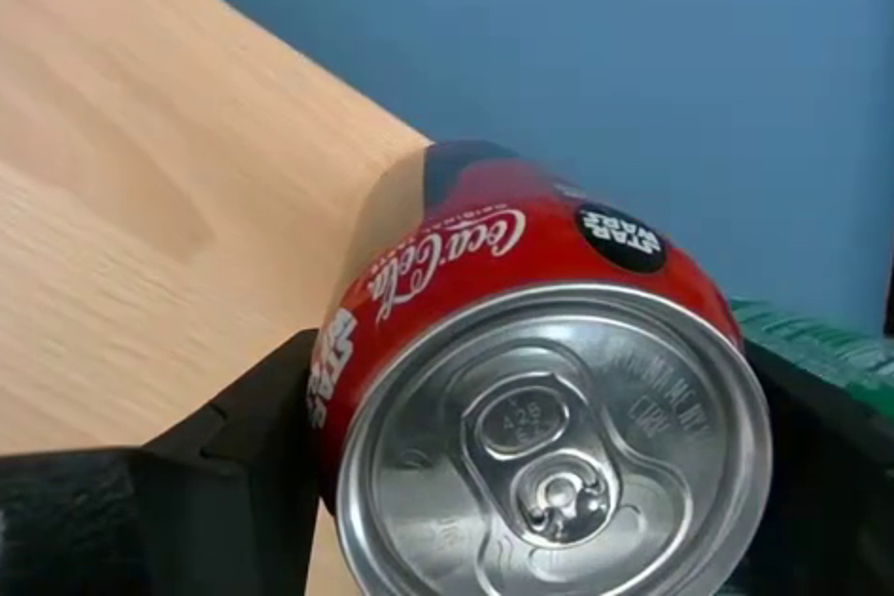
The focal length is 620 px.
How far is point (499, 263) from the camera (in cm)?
7.5
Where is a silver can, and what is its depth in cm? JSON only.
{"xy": [554, 473], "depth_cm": 7.8}
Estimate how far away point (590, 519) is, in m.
0.08
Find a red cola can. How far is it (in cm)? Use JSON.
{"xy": [537, 403], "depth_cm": 7.6}
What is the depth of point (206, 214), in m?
0.18
